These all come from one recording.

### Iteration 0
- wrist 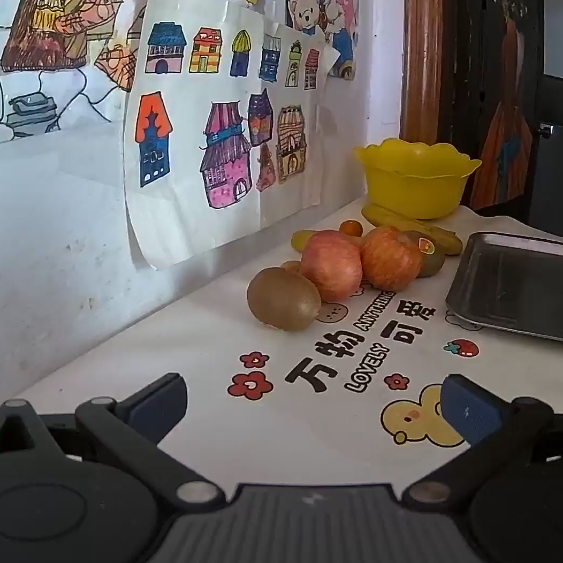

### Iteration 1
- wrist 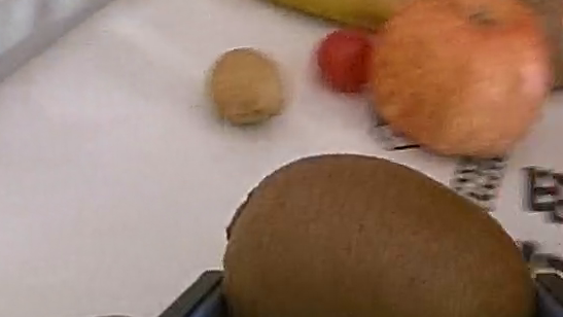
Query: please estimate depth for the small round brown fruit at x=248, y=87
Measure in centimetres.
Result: 25.3 cm
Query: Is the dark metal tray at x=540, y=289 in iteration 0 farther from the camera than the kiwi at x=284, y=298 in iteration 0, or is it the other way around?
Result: the dark metal tray
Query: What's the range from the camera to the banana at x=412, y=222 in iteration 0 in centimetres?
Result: 46.9 cm
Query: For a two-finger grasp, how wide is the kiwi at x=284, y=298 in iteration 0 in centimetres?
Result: 6.1 cm
